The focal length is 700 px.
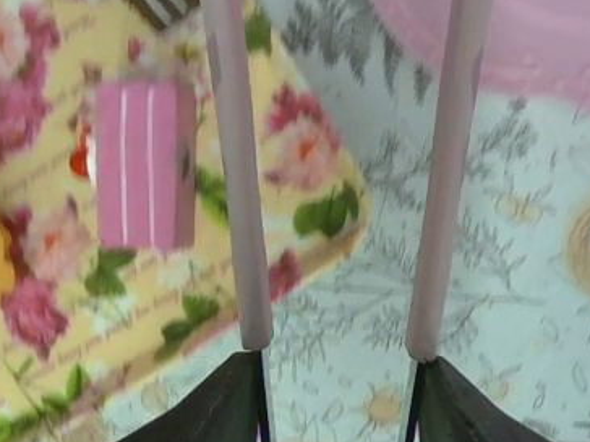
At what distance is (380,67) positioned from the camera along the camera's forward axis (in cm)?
29.4

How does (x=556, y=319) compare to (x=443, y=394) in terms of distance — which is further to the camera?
(x=556, y=319)

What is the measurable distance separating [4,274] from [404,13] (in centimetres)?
19.3

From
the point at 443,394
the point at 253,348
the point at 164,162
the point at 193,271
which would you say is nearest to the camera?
the point at 443,394

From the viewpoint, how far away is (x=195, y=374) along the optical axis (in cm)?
31.1

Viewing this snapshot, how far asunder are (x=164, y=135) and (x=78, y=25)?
0.07 m

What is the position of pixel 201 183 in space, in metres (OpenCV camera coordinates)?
(-0.039, -0.015, 0.304)

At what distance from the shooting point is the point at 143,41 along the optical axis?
30.6 centimetres

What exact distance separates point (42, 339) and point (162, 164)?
105 millimetres

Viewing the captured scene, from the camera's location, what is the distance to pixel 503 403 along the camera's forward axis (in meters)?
0.29

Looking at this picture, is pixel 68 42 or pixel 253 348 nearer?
pixel 253 348

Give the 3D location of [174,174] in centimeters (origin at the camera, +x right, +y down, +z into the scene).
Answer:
(-4.6, -1.8, 27.8)

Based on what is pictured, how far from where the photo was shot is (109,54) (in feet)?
1.01

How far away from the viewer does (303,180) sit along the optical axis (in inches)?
11.72

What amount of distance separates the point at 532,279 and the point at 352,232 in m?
0.08

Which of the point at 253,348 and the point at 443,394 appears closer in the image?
the point at 443,394

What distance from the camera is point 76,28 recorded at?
0.31 meters

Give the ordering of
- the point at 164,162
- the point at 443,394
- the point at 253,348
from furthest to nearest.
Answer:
1. the point at 164,162
2. the point at 253,348
3. the point at 443,394

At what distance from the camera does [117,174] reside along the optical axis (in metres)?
0.28

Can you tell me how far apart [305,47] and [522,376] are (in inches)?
6.52

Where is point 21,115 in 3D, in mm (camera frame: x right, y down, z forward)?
(-117, -45, 315)

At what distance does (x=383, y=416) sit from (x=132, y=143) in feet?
0.51

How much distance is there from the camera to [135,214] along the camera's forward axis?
0.28 m
